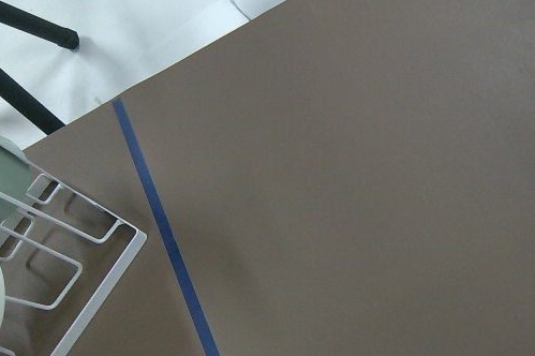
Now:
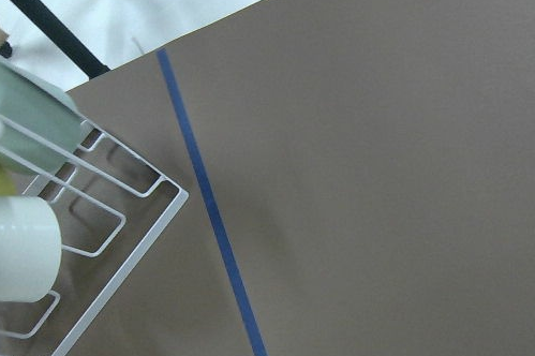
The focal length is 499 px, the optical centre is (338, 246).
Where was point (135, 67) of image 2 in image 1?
[91, 118]
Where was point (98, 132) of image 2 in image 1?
[55, 184]
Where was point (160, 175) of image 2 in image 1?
[117, 219]
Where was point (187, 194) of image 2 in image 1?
[145, 235]
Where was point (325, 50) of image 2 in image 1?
[275, 82]
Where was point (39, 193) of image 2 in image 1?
out of view
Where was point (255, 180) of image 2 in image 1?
[213, 213]
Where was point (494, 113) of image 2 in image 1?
[447, 120]
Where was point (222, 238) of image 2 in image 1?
[182, 275]
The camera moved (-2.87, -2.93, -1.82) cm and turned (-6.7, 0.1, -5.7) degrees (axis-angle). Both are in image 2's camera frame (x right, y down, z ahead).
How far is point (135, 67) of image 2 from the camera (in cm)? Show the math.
Match in image 1: (91, 118)
Lens distortion: small
Without the rotation = (91, 118) rotated by (6.7, -0.1, 5.7) degrees = (97, 28)
Shift in y = 28 - 67 = -39 px
Pixels from centre = 28 - 246 = -218 px
Depth = (focal length × move down - pixels from centre × move ahead) / shift = (499 × (-2.93) - (-218) × (-1.82)) / (-39) = (-1462.07 - 396.76) / (-39) = -1858.83 / (-39) = 47.7 cm
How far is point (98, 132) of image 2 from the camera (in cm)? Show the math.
Match in image 1: (55, 184)
Lens distortion: small
Without the rotation = (55, 184) rotated by (6.7, -0.1, 5.7) degrees = (57, 95)
Shift in x = 57 - 98 = -41 px
Pixels from centre = 57 - 338 = -281 px
Depth = (focal length × move right - pixels from centre × move ahead) / shift = (499 × (-2.87) - (-281) × (-1.82)) / (-41) = (-1432.13 - 511.42) / (-41) = -1943.55 / (-41) = 47.4 cm
